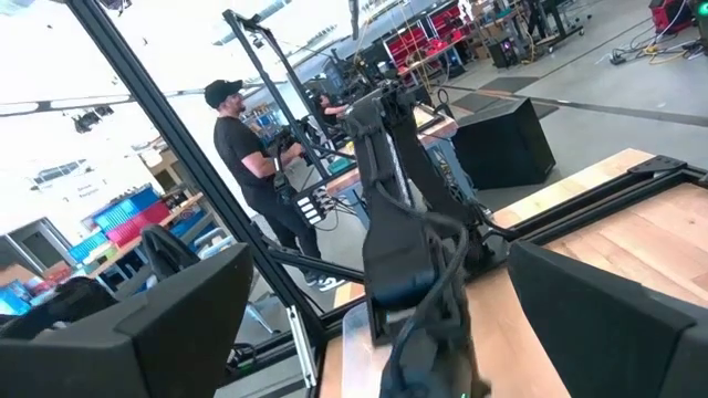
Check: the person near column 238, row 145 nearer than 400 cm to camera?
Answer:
yes
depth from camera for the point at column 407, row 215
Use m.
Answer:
0.320 m
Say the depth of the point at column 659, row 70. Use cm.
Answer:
294.4 cm
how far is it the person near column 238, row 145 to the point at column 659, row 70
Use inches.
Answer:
134.5 in
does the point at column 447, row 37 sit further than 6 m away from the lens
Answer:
no
